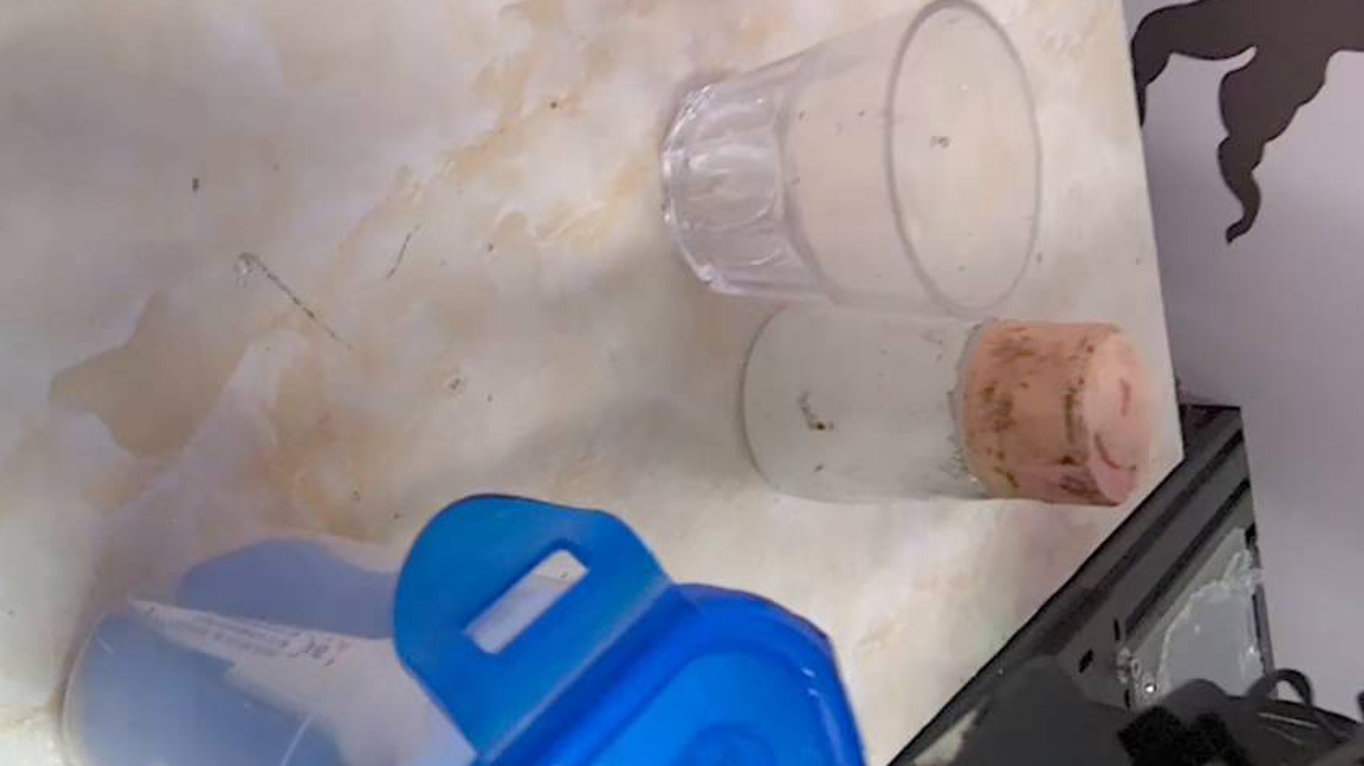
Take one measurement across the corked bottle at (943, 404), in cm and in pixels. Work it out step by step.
Real span: about 12.3 cm
Edges: (743, 402), (1157, 408)
Span in pixels = sqrt((1157 - 743)^2 + (408 - 402)^2) = 414 px
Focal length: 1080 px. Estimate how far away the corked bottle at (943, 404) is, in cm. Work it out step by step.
Distance = focal length * real span / span in pixels = 1080 * 12.3 / 414 = 32.1 cm
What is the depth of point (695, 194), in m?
0.339
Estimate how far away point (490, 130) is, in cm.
30.6
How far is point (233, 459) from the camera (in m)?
0.251
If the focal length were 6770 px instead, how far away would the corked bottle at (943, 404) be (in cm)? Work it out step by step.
Distance = focal length * real span / span in pixels = 6770 * 12.3 / 414 = 201.1 cm
